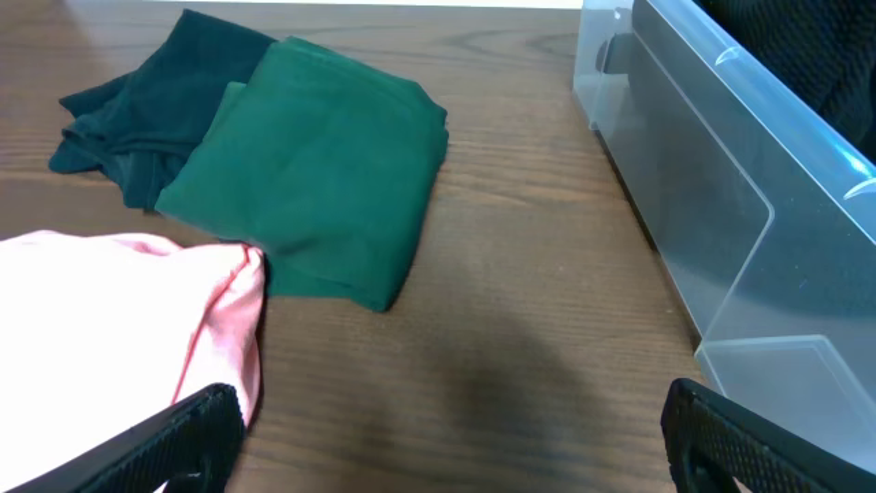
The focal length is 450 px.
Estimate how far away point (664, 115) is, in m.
0.227
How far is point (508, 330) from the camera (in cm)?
24.6
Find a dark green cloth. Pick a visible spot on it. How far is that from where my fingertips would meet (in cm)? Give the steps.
Where the fingertips would meet: at (437, 405), depth ~ 9.5 cm
Dark green cloth: at (305, 180), depth ~ 23.8 cm
Ahead = object depth - fingertip depth = 23.8 - 9.5 = 14.3 cm
Right of the fingertips ~ -7.2 cm
Down from the fingertips ~ -7.0 cm
Straight-line distance = sqrt(ahead**2 + right**2 + down**2) = sqrt(14.3**2 + (-7.2)**2 + (-7.0)**2) = 17.5 cm
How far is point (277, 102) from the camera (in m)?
0.250
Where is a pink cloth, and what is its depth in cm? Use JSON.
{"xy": [129, 308], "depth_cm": 20.1}
